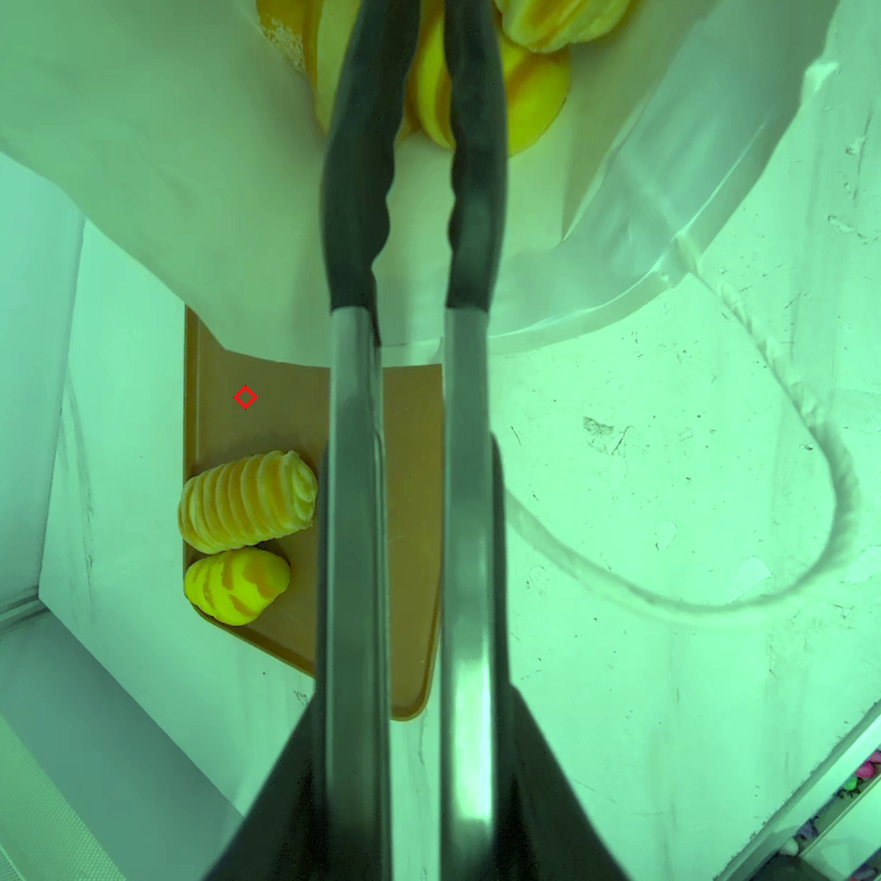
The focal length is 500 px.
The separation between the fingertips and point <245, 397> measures 0.374 m.
